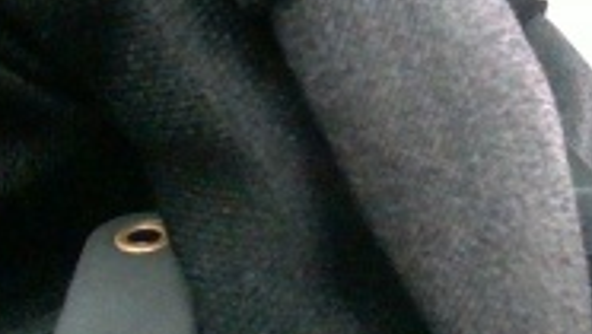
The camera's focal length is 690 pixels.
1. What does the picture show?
A close-up of dark, textured fabric with a greyish section on the right and a smooth grey tab with a metal-rimmed hole at the lower left.
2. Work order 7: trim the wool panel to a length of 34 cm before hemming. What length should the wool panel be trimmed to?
The wool panel should be trimmed to 34 cm.
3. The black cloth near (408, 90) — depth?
The camera is 0.063 meters from the black cloth near (408, 90).
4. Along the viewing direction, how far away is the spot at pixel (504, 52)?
That's 0.065 meters.
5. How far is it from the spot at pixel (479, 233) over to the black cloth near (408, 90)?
About 0.014 meters, straight-line.
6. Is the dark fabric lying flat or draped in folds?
Draped in folds
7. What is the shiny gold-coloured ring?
It is a metal eyelet around a hole.
